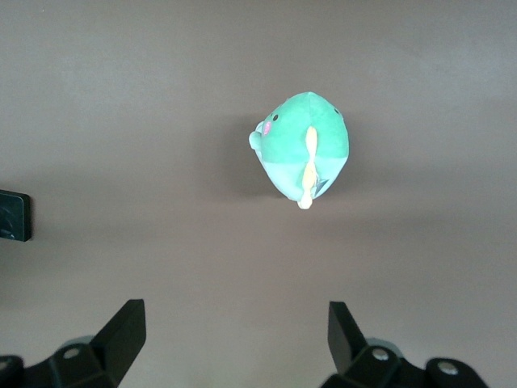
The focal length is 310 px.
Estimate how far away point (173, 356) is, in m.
0.616
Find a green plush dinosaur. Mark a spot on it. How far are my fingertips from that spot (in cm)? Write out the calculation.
Where the fingertips would meet: pixel (239, 309), depth ≈ 16.4 cm
Green plush dinosaur: pixel (300, 141), depth ≈ 33.4 cm
Forward = object depth − fingertip depth = 33.4 − 16.4 = 17.0 cm
Right of the fingertips ≈ 5.4 cm
Down from the fingertips ≈ -11.7 cm
Distance = √(forward² + right² + down²) = √(17.0² + 5.4² + (-11.7)²) = 21.3 cm
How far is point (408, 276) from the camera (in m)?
0.564
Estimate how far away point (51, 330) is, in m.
0.605
